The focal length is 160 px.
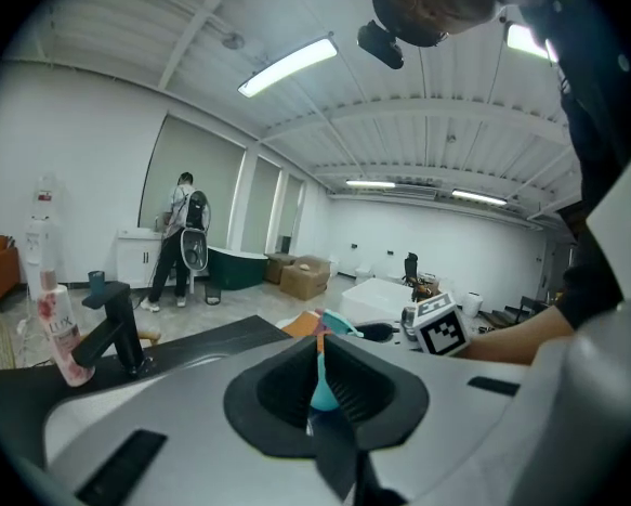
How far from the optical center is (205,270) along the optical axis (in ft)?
7.951

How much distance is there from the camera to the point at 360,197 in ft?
14.441

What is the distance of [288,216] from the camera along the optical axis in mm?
3998

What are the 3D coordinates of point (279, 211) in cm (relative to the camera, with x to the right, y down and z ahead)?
(-81.9, -94.4, 362.3)

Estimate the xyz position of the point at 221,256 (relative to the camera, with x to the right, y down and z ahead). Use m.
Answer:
(-1.356, 0.051, 2.163)

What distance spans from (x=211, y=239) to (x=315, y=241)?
9.776 feet

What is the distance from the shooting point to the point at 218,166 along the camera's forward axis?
2.371 metres

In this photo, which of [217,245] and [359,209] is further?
[359,209]

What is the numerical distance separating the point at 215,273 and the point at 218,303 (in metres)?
0.575

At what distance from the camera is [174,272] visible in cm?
170.9

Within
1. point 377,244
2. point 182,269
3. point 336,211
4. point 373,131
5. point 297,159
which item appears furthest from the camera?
point 336,211

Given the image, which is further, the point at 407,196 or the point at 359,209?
the point at 359,209

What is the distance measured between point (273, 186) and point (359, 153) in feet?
6.414

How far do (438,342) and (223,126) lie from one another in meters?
3.475

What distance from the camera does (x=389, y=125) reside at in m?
1.854

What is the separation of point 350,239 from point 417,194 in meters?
2.233

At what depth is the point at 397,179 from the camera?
3445 mm

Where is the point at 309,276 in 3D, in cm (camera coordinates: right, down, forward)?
(-10.5, 38.6, 261.2)

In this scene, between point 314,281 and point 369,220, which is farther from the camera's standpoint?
point 369,220

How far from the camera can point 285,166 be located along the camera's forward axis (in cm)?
344.6

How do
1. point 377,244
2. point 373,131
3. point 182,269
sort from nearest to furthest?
point 182,269 → point 373,131 → point 377,244

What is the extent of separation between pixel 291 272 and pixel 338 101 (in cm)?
263.3

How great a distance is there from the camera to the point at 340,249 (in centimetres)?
499.9
